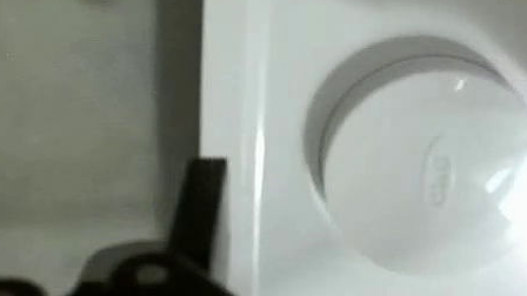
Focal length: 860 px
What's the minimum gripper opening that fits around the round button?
5.7 cm
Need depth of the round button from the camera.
22.5 cm
